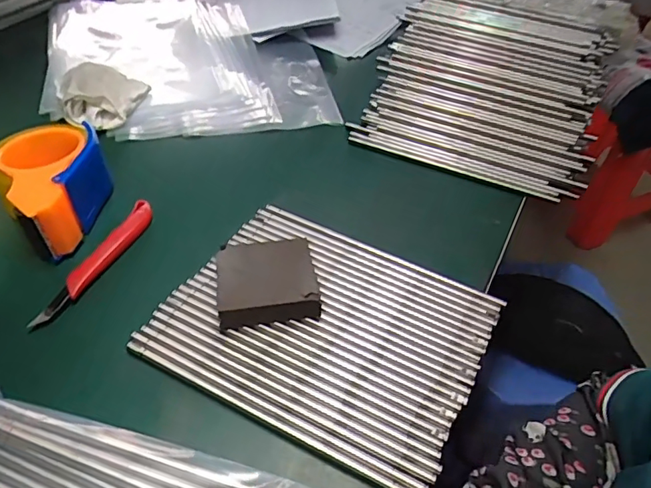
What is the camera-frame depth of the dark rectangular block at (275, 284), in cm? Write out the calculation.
Opposite edges: (216, 291), (317, 279)
Actual size parallel to the image plane ≈ 8.5 cm
Apparent size = √((317 - 216)² + (291 - 279)²) = 102 px
Focal length ≈ 490 px
Distance from the camera = focal length × actual size / apparent size = 490 × 8.5 / 102 = 40.8 cm
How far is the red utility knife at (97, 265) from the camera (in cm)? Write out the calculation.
Opposite edges: (149, 203), (30, 330)
Actual size parallel to the image plane ≈ 15.7 cm
Apparent size = √((149 - 30)² + (330 - 203)²) = 174 px
Distance from the camera = focal length × actual size / apparent size = 490 × 15.7 / 174 = 44.2 cm
